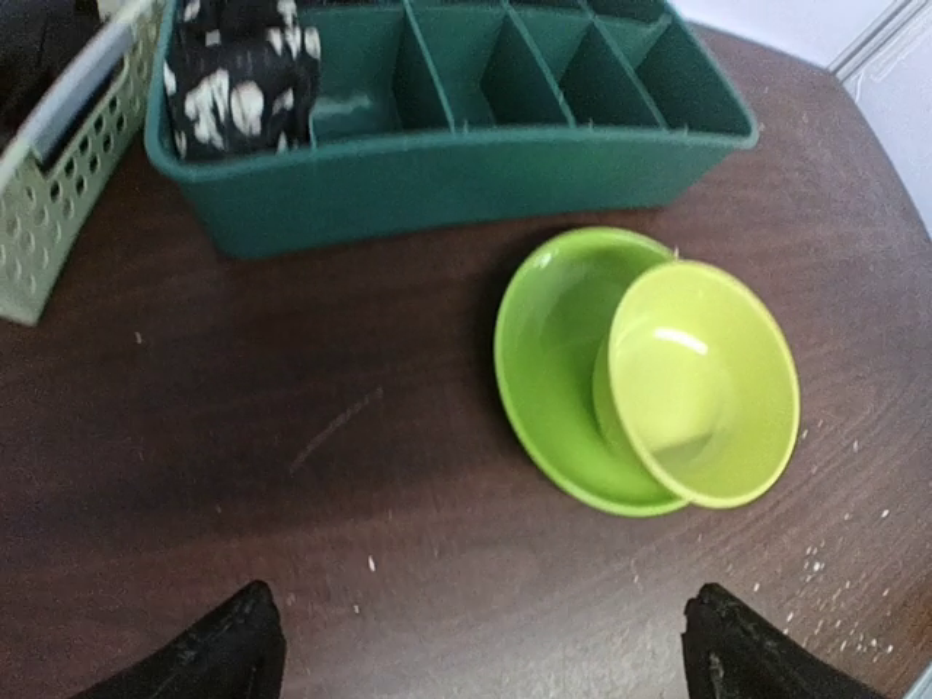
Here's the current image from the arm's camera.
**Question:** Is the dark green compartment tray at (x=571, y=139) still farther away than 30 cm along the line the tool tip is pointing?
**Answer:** no

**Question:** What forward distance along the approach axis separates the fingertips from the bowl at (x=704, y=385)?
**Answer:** 15.7 cm

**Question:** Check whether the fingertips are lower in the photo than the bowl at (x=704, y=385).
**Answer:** yes

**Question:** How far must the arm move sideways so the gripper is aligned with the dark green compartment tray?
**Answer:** 3.6 cm right

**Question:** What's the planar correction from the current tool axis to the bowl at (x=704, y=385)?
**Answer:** 11.9 cm right; 2.5 cm down

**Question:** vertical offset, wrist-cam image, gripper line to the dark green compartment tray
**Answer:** 9.5 cm up

